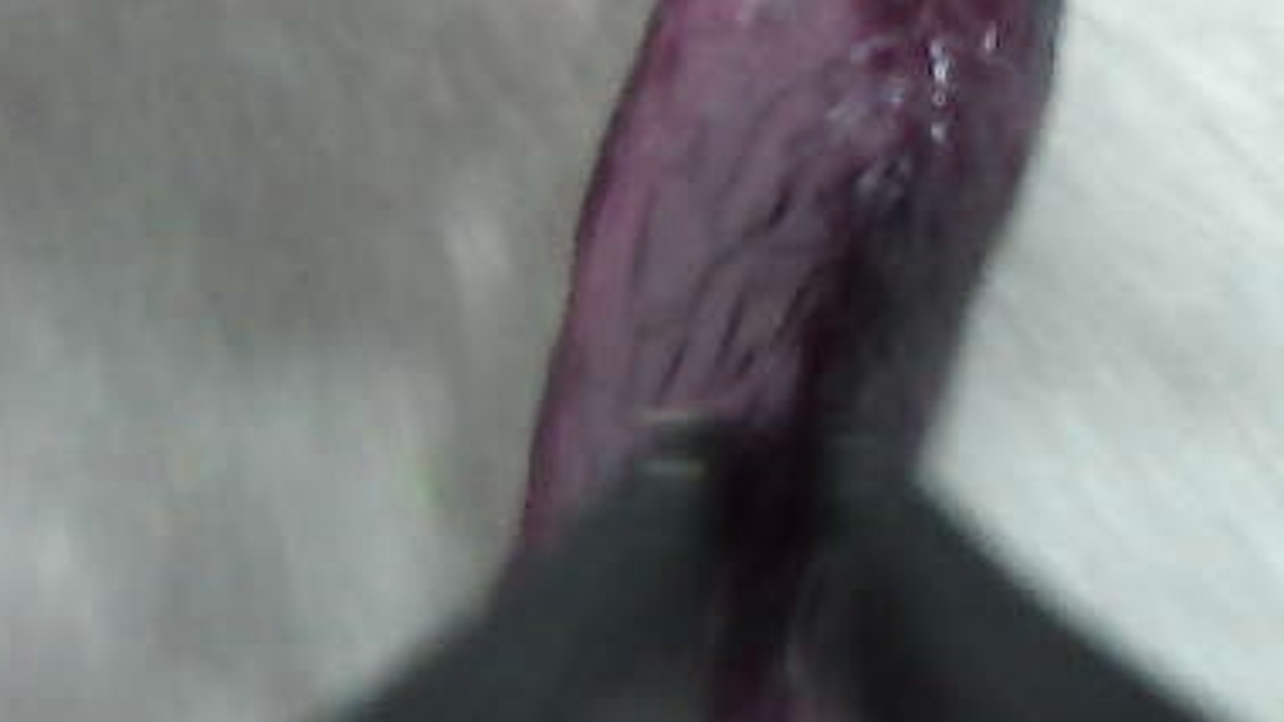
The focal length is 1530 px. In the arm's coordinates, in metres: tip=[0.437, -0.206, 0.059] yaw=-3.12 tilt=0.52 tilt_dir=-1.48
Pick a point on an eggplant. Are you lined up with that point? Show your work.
Eggplant: at (811, 191)
Spot straight below the gripper: (766, 468)
Offset right in the image ≈ 0.005 m
Offset up in the image ≈ 0.024 m
Image right, in the arm's axes = (cos(yaw), sin(yaw)) = (cos(-3.12), sin(-3.12)) = (-1.000, -0.022)
Image up, in the arm's axes = (-sin(yaw), cos(yaw)) = (0.022, -1.000)
Move = offset right × image right + offset up × image up = 0.005 × (-1.000, -0.022) + 0.024 × (0.022, -1.000) = (-0.004, -0.024) m
Target = tip + move = (0.437, -0.206) + (-0.004, -0.024) = (0.433, -0.230) m
Length of the move = √((-0.004)² + (-0.024)²) = 0.024 m
Lined up (within 0.02 m)? 0.024 ≥ 0.02, so no
